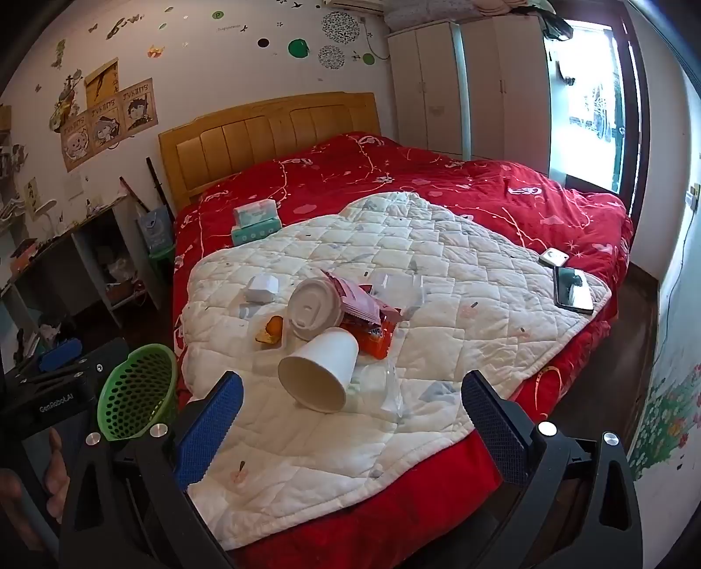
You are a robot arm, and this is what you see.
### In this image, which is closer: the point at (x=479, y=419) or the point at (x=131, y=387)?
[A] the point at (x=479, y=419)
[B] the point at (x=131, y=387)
A

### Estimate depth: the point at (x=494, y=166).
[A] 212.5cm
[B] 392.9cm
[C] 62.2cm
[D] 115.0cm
D

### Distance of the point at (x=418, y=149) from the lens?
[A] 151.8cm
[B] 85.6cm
A

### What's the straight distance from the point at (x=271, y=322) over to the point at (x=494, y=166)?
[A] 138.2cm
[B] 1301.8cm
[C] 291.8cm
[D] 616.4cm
A

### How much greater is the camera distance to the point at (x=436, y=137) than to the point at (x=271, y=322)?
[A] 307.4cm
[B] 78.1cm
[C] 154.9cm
C

